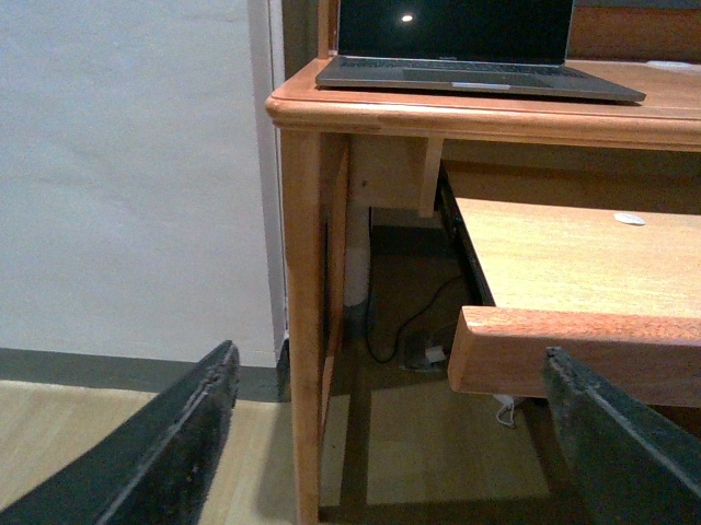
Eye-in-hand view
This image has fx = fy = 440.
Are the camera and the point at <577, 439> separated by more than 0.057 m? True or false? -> true
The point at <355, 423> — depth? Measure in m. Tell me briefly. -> The camera is separated from the point at <355, 423> by 0.931 m.
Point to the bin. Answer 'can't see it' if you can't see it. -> can't see it
